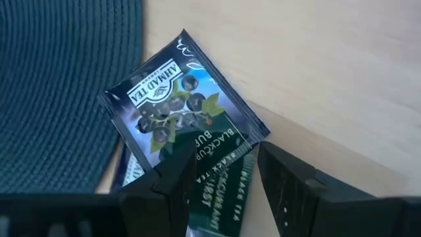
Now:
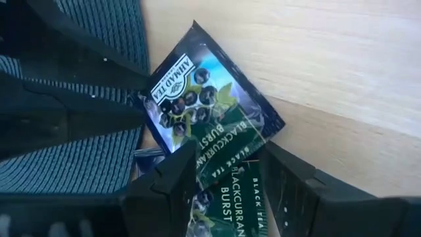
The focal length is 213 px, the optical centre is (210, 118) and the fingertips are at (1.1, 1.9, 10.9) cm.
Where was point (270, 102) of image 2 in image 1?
[255, 112]
